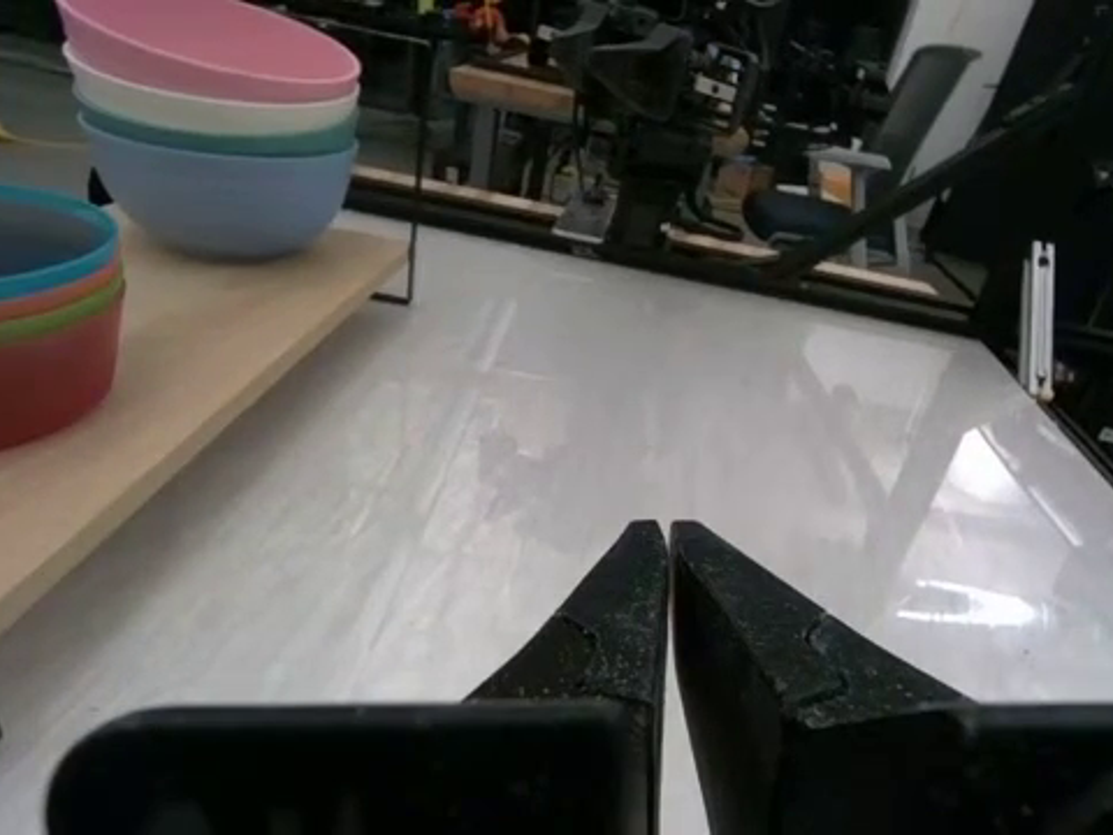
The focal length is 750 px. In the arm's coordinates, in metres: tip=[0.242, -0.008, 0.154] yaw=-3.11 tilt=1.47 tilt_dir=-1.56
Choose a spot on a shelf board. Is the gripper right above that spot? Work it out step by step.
Shelf board: pixel (26, 506)
Going straight down, the gripper lands: below the picture
Offset right in the picture ≈ -0.182 m
Offset up in the picture ≈ 0.118 m
Picture right, in the arm's axes = (cos(yaw), sin(yaw)) = (cos(-3.11), sin(-3.11)) = (-1.000, -0.032)
Picture up, in the arm's axes = (-sin(yaw), cos(yaw)) = (0.032, -1.000)
Move = offset right · picture right + offset up · picture up = -0.182 · (-1.000, -0.032) + 0.118 · (0.032, -1.000) = (0.186, -0.112) m
Goal = tip + move = (0.242, -0.008) + (0.186, -0.112) = (0.428, -0.120) m
Length of the move = √(0.186² + (-0.112)²) = 0.217 m
Lined up (within 0.02 m)? 0.217 ≥ 0.02, so no
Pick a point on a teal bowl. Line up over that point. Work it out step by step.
Teal bowl: pixel (316, 142)
Going straight down, the gripper lands: below the picture
Offset right in the picture ≈ -0.171 m
Offset up in the picture ≈ 0.355 m
Picture right, in the arm's axes = (cos(yaw), sin(yaw)) = (cos(-3.11), sin(-3.11)) = (-1.000, -0.032)
Picture up, in the arm's axes = (-sin(yaw), cos(yaw)) = (0.032, -1.000)
Move = offset right · picture right + offset up · picture up = -0.171 · (-1.000, -0.032) + 0.355 · (0.032, -1.000) = (0.182, -0.350) m
Goal = tip + move = (0.242, -0.008) + (0.182, -0.350) = (0.424, -0.358) m
Length of the move = √(0.182² + (-0.350)²) = 0.394 m
Lined up before moving (within 0.02 m)? 0.394 ≥ 0.02, so no
